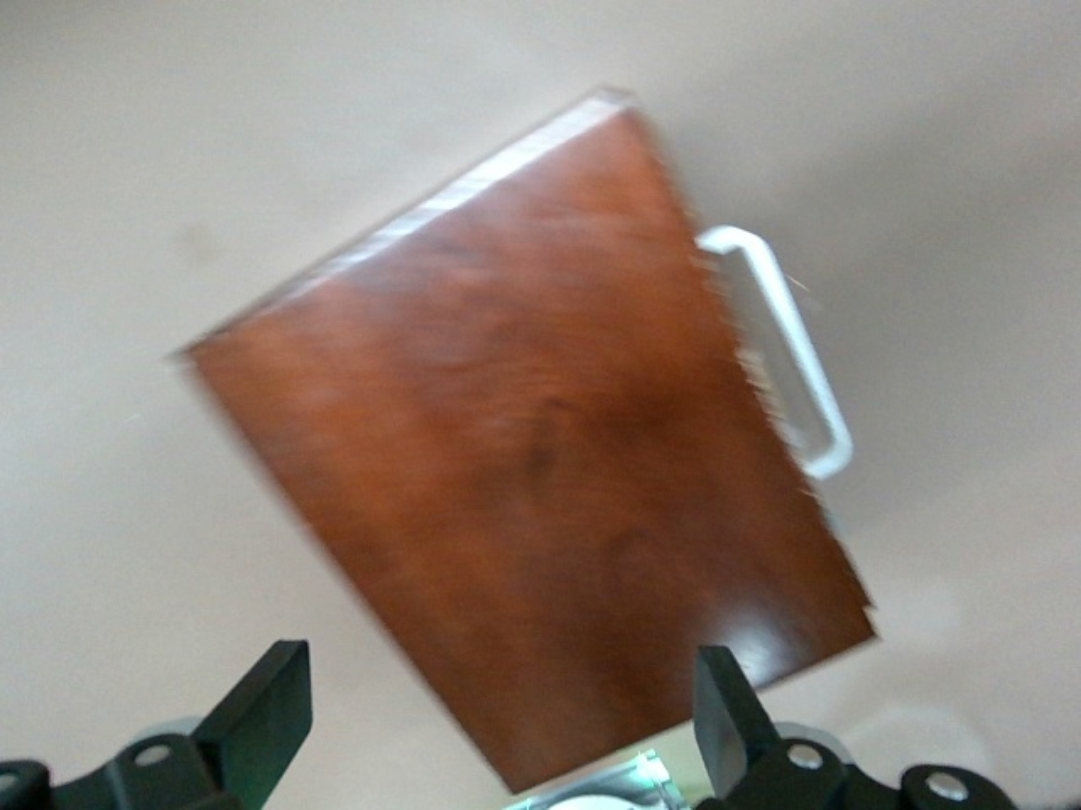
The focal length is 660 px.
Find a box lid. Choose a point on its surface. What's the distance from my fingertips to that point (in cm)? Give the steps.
Where the fingertips would meet: pixel (504, 659), depth ~ 16.4 cm
Box lid: pixel (541, 490), depth ~ 35.4 cm
Ahead = object depth - fingertip depth = 35.4 - 16.4 = 19.0 cm
Right of the fingertips ~ 0.8 cm
Down from the fingertips ~ -2.0 cm
Distance = sqrt(ahead**2 + right**2 + down**2) = sqrt(19.0**2 + 0.8**2 + (-2.0)**2) = 19.1 cm
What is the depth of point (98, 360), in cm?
54.9
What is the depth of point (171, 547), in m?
0.606
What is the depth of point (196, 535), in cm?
60.2
